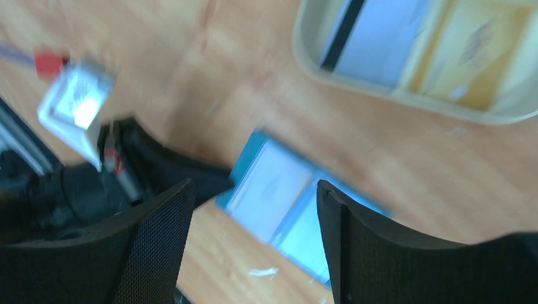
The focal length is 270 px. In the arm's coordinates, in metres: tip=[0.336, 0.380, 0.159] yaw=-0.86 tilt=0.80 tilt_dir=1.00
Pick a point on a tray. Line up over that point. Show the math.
Tray: pixel (301, 50)
Where the gripper would land: (298, 155)
Error right in the picture ≈ 0.005 m
Error up in the picture ≈ 0.100 m
Picture right, in the arm's axes = (cos(yaw), sin(yaw)) = (cos(-0.86), sin(-0.86)) = (0.652, -0.758)
Picture up, in the arm's axes = (-sin(yaw), cos(yaw)) = (0.758, 0.652)
Move = error right × picture right + error up × picture up = 0.005 × (0.652, -0.758) + 0.100 × (0.758, 0.652) = (0.079, 0.061) m
New position = tip + move = (0.336, 0.380) + (0.079, 0.061) = (0.415, 0.441) m
Distance to move = √(0.079² + 0.061²) = 0.100 m
Lined up to begin with (within 0.02 m)? 0.100 ≥ 0.02, so no
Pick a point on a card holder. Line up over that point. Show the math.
Card holder: pixel (285, 202)
Where the gripper would land: (298, 155)
Error right in the picture ≈ -0.011 m
Error up in the picture ≈ -0.050 m
Picture right, in the arm's axes = (cos(yaw), sin(yaw)) = (cos(-0.86), sin(-0.86)) = (0.652, -0.758)
Picture up, in the arm's axes = (-sin(yaw), cos(yaw)) = (0.758, 0.652)
Move = error right × picture right + error up × picture up = -0.011 × (0.652, -0.758) + (-0.050) × (0.758, 0.652) = (-0.045, -0.024) m
New position = tip + move = (0.336, 0.380) + (-0.045, -0.024) = (0.291, 0.356) m
Distance to move = √((-0.045)² + (-0.024)²) = 0.051 m
Lined up to begin with (within 0.02 m)? 0.051 ≥ 0.02, so no
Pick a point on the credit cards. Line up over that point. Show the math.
Credit cards: pixel (393, 44)
Where the gripper would land: (298, 155)
Error right in the picture ≈ 0.084 m
Error up in the picture ≈ 0.101 m
Picture right, in the arm's axes = (cos(yaw), sin(yaw)) = (cos(-0.86), sin(-0.86)) = (0.652, -0.758)
Picture up, in the arm's axes = (-sin(yaw), cos(yaw)) = (0.758, 0.652)
Move = error right × picture right + error up × picture up = 0.084 × (0.652, -0.758) + 0.101 × (0.758, 0.652) = (0.131, 0.002) m
New position = tip + move = (0.336, 0.380) + (0.131, 0.002) = (0.467, 0.382) m
Distance to move = √(0.131² + 0.002²) = 0.131 m
Lined up to begin with (within 0.02 m)? 0.131 ≥ 0.02, so no
